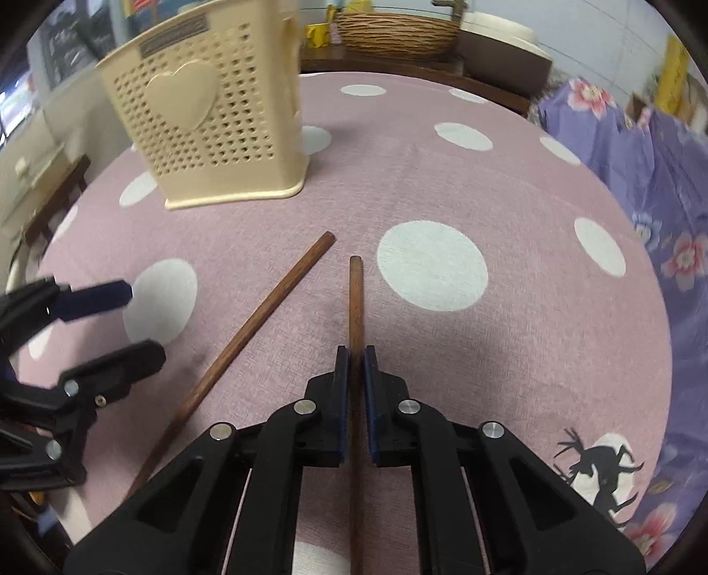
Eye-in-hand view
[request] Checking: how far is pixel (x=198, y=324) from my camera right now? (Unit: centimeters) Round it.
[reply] 14 cm from the camera.
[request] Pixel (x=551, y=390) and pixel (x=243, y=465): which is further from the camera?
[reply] Pixel (x=551, y=390) is further.
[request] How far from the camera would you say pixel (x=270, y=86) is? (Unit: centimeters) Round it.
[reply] It's about 12 cm away.
